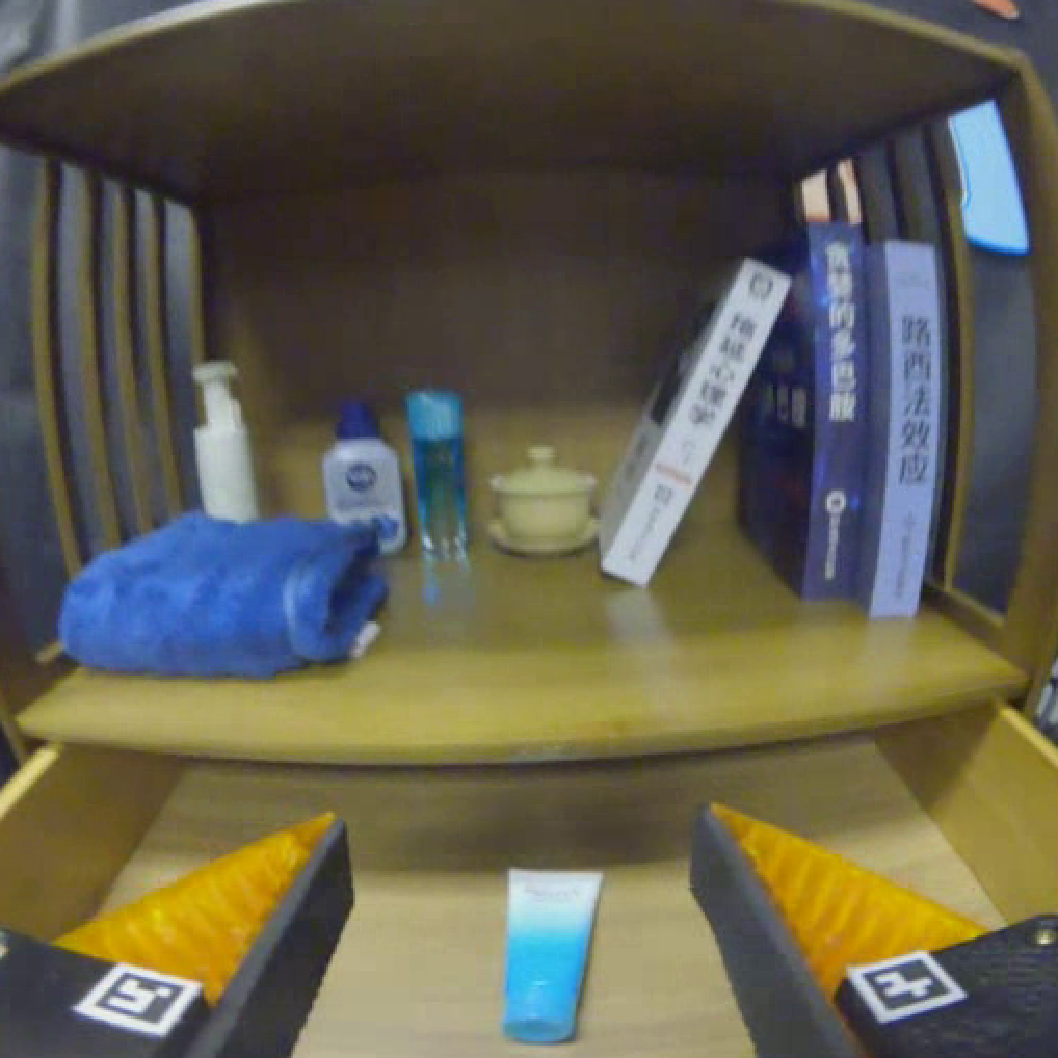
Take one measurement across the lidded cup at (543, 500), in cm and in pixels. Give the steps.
Real size ≈ 7.9 cm
Edge pixels: (489, 500), (595, 500)
Size in pixels = 595 − 489 = 106 px
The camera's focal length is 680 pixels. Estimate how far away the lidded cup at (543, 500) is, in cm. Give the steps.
Distance from the camera = focal length × real size / size in pixels = 680 × 7.9 / 106 = 50.7 cm
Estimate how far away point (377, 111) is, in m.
0.339
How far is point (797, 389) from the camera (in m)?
0.396
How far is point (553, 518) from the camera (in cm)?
49.8
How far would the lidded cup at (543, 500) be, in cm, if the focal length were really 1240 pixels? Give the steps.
Distance from the camera = focal length × real size / size in pixels = 1240 × 7.9 / 106 = 92.4 cm
